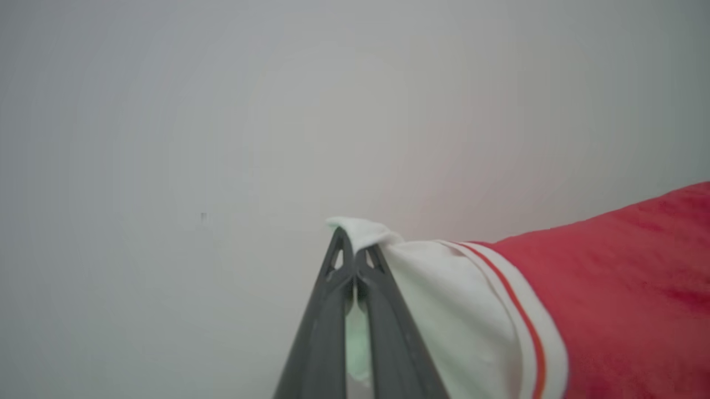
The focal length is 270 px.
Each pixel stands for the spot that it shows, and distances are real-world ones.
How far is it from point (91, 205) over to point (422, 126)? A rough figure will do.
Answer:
39 centimetres
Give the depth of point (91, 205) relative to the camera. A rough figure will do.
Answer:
29 centimetres
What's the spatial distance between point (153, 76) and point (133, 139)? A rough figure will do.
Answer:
7 centimetres
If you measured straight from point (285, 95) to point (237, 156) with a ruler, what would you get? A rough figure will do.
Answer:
9 centimetres
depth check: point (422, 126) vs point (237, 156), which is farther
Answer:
point (422, 126)
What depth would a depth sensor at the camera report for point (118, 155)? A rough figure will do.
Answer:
28 centimetres
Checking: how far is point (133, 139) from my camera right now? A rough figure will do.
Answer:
28 centimetres
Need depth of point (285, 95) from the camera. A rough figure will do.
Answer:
31 centimetres
